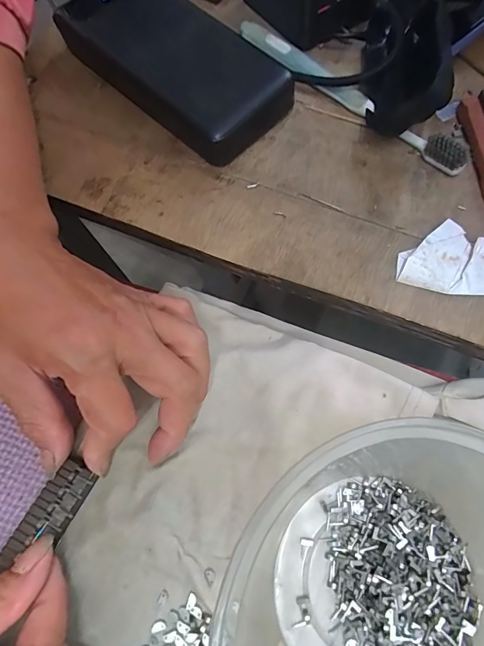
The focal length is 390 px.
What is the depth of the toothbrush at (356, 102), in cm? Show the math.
Opposite edges: (240, 33), (467, 163)
Real size across the view: about 17.1 cm
Size in the image = sqrt((467 - 240)^2 + (163 - 33)^2) = 262 px
Depth = focal length * real size / size in the image = 390 * 17.1 / 262 = 25.5 cm
